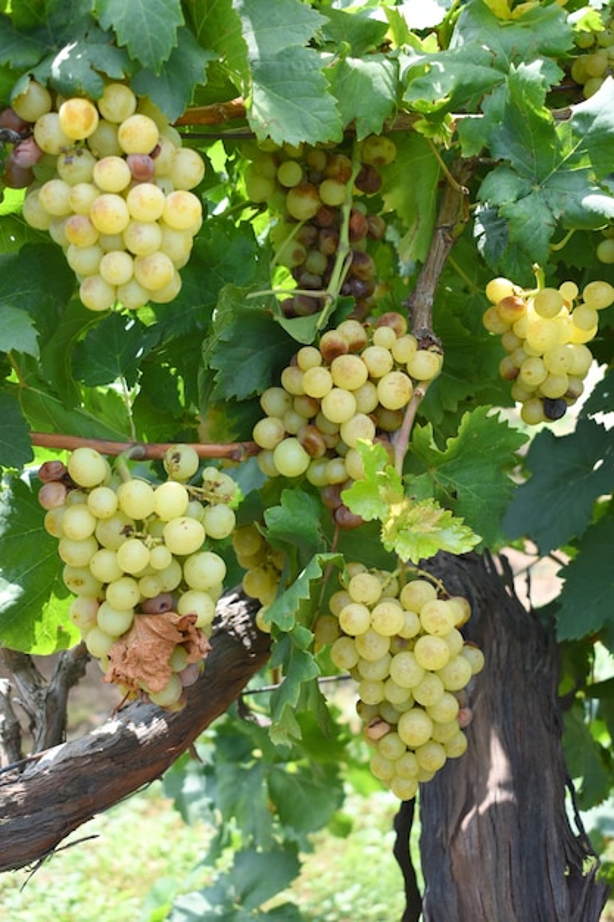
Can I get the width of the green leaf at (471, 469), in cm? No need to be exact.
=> About 8 centimeters, judging by the image.
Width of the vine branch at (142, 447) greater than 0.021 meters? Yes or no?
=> no
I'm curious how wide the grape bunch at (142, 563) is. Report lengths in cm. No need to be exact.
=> 9 centimeters
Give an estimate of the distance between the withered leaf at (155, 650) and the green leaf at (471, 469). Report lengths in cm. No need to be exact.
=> The distance is about 24 centimeters.
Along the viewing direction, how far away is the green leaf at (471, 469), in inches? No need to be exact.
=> 43 inches or so.
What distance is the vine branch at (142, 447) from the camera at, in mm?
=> The depth is 1015 millimeters.
